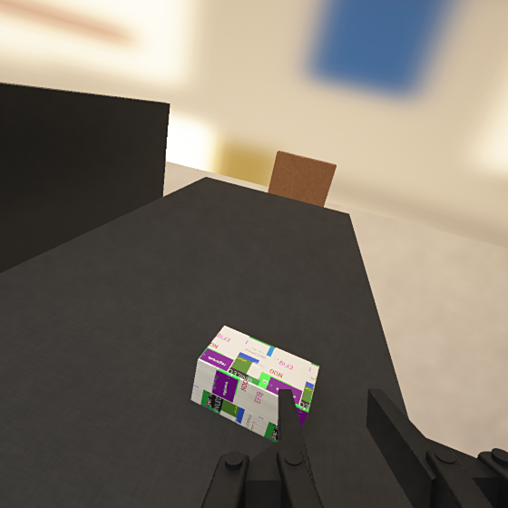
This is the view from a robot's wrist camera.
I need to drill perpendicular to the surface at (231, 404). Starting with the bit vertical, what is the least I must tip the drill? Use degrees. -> 90
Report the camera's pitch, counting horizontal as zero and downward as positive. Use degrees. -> 25
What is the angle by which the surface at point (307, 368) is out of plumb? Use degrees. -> 90
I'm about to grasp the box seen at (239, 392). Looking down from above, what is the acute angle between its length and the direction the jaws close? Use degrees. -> 22
